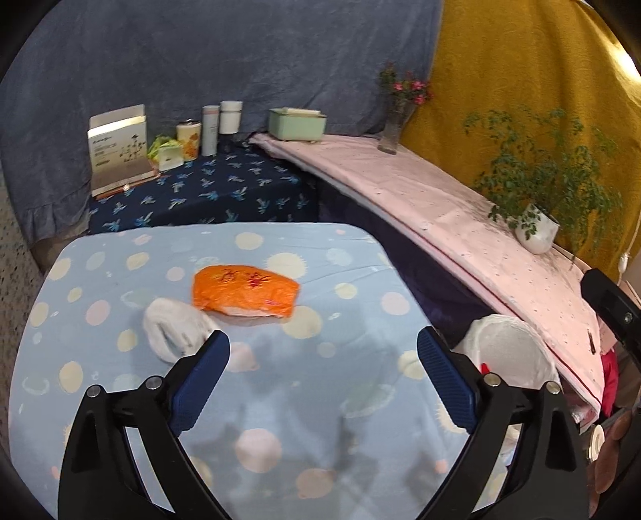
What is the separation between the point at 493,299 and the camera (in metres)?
0.40

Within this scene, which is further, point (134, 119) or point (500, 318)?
point (134, 119)

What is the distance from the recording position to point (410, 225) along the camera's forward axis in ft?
1.67

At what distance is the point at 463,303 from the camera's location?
589 millimetres

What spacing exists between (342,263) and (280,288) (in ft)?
0.46

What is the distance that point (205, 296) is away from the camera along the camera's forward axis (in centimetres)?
27.3

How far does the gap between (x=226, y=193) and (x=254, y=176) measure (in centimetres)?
14.3

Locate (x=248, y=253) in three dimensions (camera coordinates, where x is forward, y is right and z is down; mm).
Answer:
(386, -117, -9)

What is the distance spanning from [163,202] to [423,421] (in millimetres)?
666

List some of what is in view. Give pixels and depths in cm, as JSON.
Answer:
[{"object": "crumpled white tissue", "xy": [176, 334], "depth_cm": 22.0}, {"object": "orange plastic wrapper", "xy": [245, 294], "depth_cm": 28.4}, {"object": "light-blue dotted tablecloth", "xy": [321, 400], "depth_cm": 23.2}]

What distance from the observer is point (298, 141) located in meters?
0.84

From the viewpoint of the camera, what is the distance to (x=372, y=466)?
0.585 ft

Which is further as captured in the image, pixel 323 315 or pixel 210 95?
pixel 210 95

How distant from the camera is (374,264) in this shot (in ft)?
1.42

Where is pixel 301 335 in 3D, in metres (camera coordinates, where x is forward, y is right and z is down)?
(0.294, -0.024, 0.094)

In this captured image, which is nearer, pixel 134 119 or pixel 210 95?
pixel 134 119

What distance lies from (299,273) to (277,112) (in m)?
0.68

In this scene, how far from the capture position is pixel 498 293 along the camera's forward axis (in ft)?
1.28
